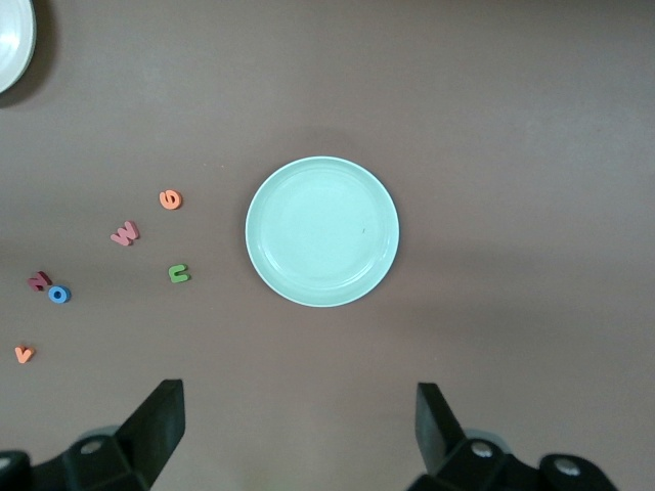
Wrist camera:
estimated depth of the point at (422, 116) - 50 cm
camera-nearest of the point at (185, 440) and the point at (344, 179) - the point at (344, 179)
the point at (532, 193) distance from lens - 53 cm
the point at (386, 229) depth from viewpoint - 52 cm
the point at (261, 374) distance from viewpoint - 59 cm
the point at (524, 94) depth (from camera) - 50 cm
